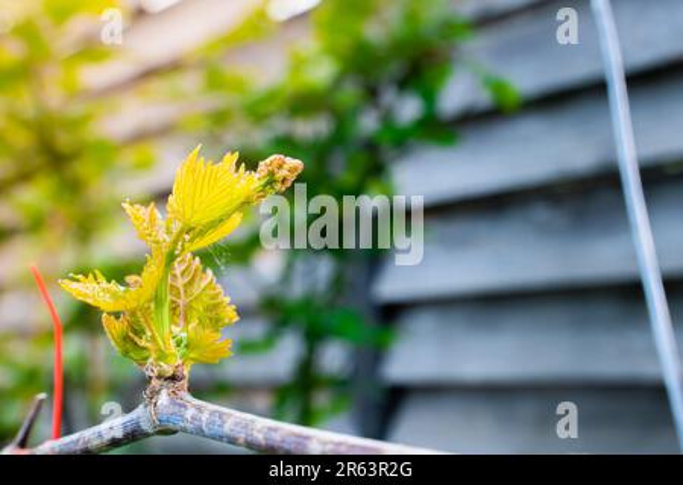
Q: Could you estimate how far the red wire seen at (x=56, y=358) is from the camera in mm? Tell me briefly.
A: 338 mm, roughly.
